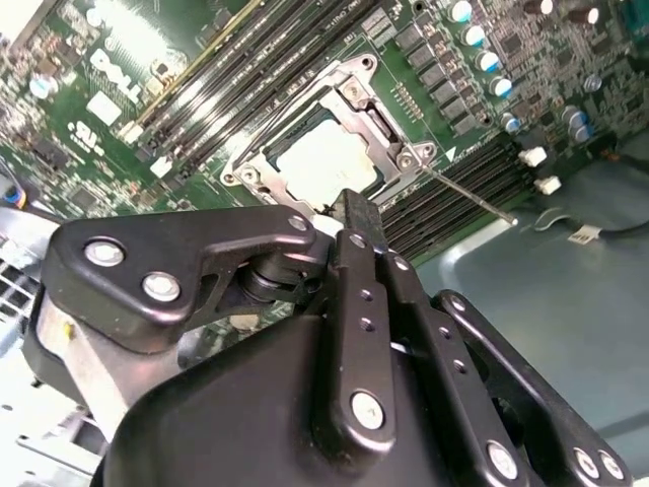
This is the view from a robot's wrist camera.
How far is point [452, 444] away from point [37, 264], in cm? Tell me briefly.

A straight line from point [452, 444] to point [37, 264] would be 28.5 cm long.

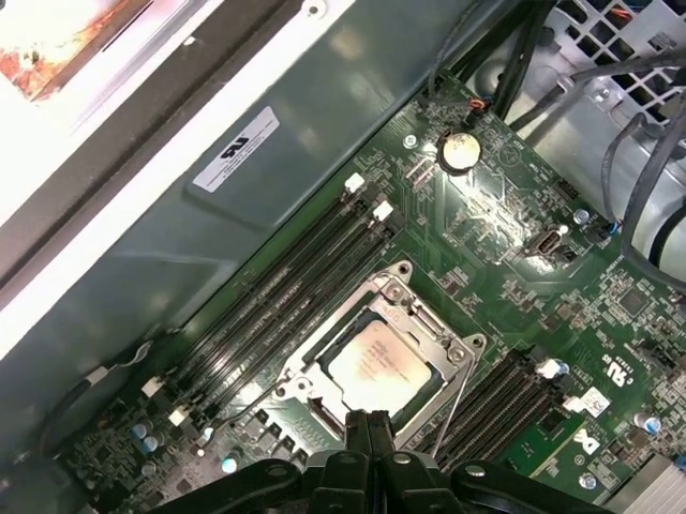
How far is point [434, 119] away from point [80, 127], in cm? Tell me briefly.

A straight line from point [434, 119] to point [80, 127] would be 21.2 cm long.

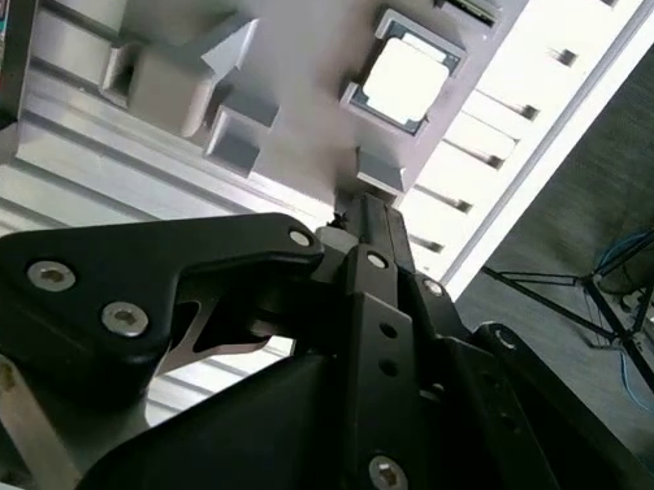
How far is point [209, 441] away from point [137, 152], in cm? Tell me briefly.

A straight line from point [209, 441] to point [137, 152] would be 34.8 cm long.

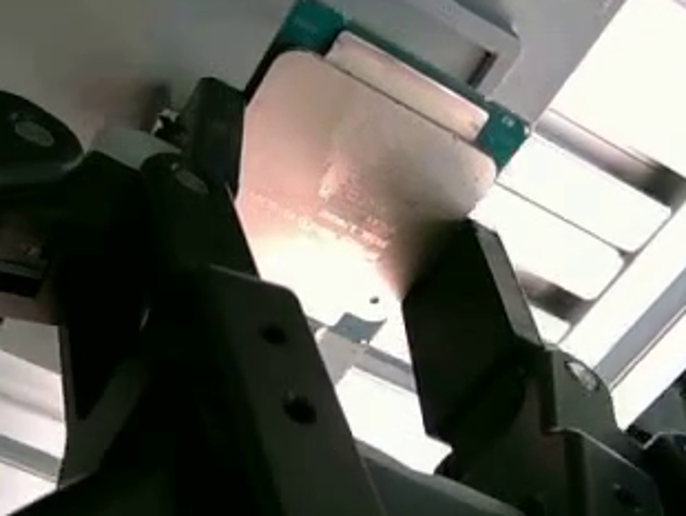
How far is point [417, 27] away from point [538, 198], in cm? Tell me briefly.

A straight line from point [417, 27] to point [538, 198] would be 6.3 cm long.

